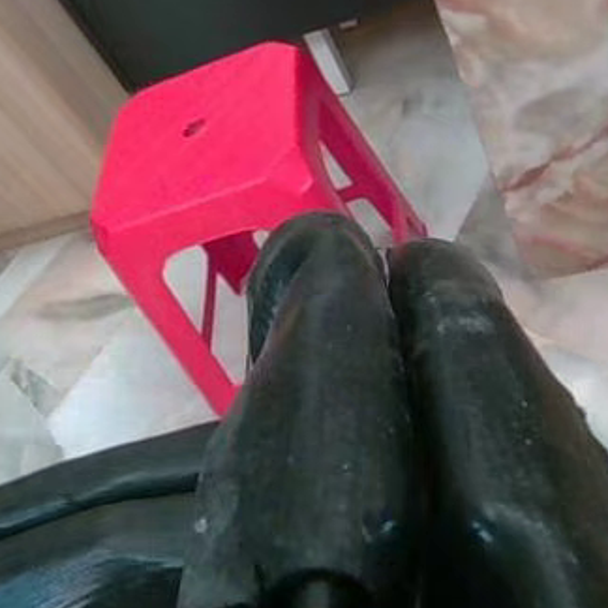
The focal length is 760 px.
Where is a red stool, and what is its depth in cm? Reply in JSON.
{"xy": [212, 160], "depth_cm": 82.0}
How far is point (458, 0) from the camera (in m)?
0.576
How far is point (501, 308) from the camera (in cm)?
7.8
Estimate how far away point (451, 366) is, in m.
0.067
